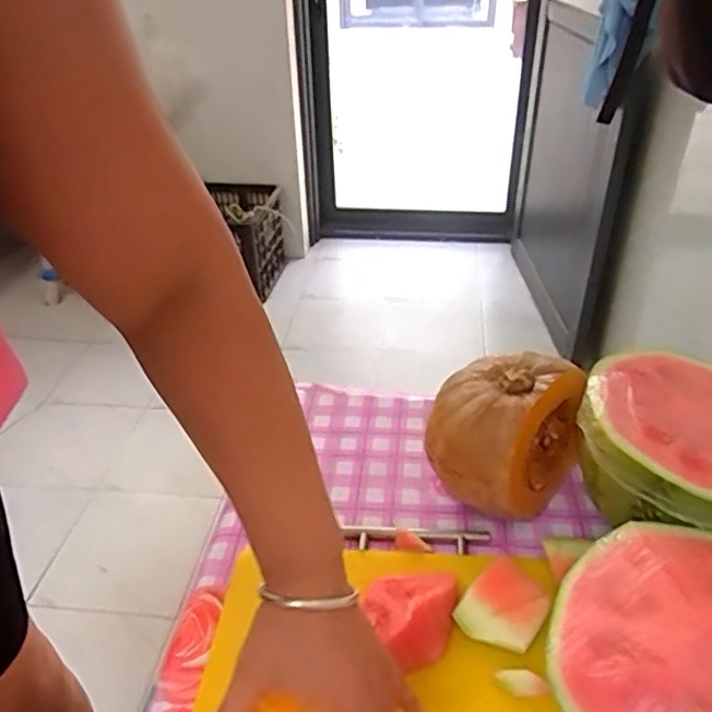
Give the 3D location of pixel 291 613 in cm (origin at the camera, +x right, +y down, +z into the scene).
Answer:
(-4.1, 16.2, 40.3)

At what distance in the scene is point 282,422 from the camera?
0.41 metres

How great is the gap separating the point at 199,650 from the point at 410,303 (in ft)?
5.48

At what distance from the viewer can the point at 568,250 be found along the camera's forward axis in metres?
1.82

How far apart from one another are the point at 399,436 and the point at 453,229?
1.84 metres

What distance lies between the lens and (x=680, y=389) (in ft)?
2.01

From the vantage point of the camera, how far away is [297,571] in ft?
1.31

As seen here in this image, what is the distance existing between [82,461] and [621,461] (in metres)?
1.29

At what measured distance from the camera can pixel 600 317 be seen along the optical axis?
154.9 cm

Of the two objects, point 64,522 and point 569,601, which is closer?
point 569,601

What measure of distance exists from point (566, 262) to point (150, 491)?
50.65 inches

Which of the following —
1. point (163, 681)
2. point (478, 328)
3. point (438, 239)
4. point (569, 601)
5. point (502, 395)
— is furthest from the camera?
point (438, 239)

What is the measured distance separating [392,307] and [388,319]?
0.174 feet

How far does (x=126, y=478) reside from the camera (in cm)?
150.2

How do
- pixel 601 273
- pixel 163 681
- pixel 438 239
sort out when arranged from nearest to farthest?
pixel 163 681
pixel 601 273
pixel 438 239

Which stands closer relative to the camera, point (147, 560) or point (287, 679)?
point (287, 679)

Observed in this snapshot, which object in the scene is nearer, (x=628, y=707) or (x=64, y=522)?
(x=628, y=707)

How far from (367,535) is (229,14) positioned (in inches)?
78.80

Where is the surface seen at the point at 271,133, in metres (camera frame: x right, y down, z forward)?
(-0.298, -0.782, 2.255)

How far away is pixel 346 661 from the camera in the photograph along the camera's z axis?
39.9 cm

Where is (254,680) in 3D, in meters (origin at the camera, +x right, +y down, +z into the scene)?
(-0.062, 0.198, 0.390)

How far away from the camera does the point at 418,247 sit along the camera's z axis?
94.00 inches

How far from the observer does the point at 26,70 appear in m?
0.26
